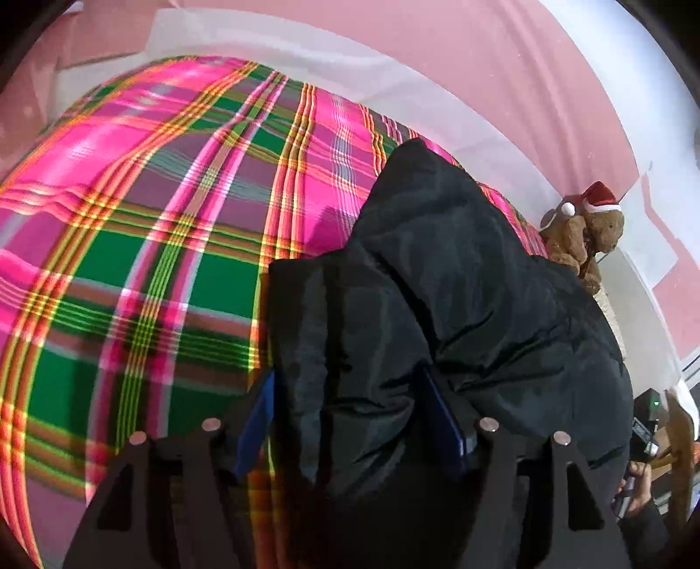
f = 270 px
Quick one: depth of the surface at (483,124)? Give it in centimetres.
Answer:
I'd estimate 54 cm.
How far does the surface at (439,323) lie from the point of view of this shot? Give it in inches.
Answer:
Roughly 5 in from the viewpoint.
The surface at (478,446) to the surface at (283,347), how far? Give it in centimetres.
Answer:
My estimate is 9 cm.
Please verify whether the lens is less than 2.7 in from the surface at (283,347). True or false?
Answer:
False.
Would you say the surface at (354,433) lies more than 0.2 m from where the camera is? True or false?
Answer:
False.
